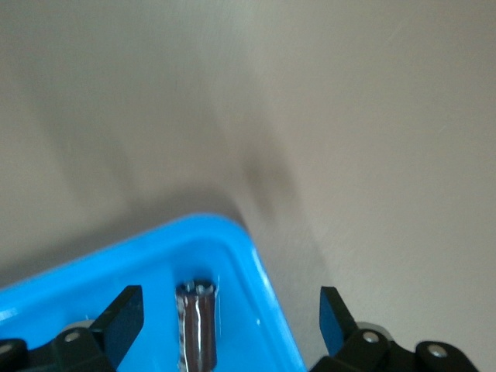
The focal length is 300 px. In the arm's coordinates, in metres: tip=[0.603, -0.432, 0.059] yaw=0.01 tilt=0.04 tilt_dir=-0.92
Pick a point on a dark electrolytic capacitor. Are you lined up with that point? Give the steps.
Dark electrolytic capacitor: pixel (197, 329)
Spot straight below the gripper: (234, 263)
Gap right in the image ≈ -0.026 m
Gap up in the image ≈ -0.039 m
Image right, in the arm's axes = (cos(yaw), sin(yaw)) = (cos(0.01), sin(0.01)) = (1.000, 0.010)
Image up, in the arm's axes = (-sin(yaw), cos(yaw)) = (-0.010, 1.000)
Move = gap right × image right + gap up × image up = -0.026 × (1.000, 0.010) + (-0.039) × (-0.010, 1.000) = (-0.026, -0.039) m
Target = tip + move = (0.603, -0.432) + (-0.026, -0.039) = (0.577, -0.471) m
Length of the move = √((-0.026)² + (-0.039)²) = 0.047 m
Lined up (within 0.02 m)? 0.047 ≥ 0.02, so no
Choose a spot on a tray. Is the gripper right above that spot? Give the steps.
Tray: pixel (263, 311)
Spot straight below the gripper: (234, 263)
Gap right in the image ≈ 0.020 m
Gap up in the image ≈ -0.024 m
Image right, in the arm's axes = (cos(yaw), sin(yaw)) = (cos(0.01), sin(0.01)) = (1.000, 0.010)
Image up, in the arm's axes = (-sin(yaw), cos(yaw)) = (-0.010, 1.000)
Move = gap right × image right + gap up × image up = 0.020 × (1.000, 0.010) + (-0.024) × (-0.010, 1.000) = (0.020, -0.024) m
Target = tip + move = (0.603, -0.432) + (0.020, -0.024) = (0.623, -0.456) m
Length of the move = √(0.020² + (-0.024)²) = 0.031 m
Lined up (within 0.02 m)? 0.031 ≥ 0.02, so no
